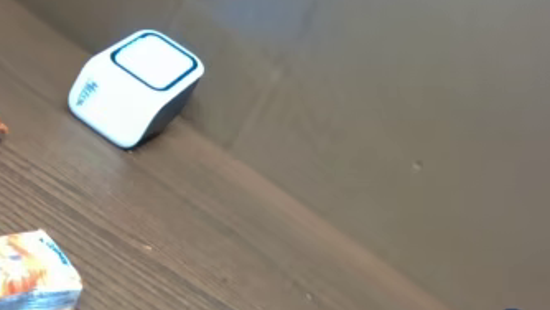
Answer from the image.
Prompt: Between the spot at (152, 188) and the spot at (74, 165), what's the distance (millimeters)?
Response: I'd say 76 mm.

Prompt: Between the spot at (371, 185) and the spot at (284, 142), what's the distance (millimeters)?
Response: I'd say 117 mm.

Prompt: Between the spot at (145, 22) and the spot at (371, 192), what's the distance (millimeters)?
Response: I'd say 360 mm.

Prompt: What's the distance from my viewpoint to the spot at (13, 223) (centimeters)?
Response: Its depth is about 36.5 cm.

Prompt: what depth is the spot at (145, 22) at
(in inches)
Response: Roughly 27.1 in.

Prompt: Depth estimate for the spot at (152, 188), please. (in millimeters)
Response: That's 504 mm.

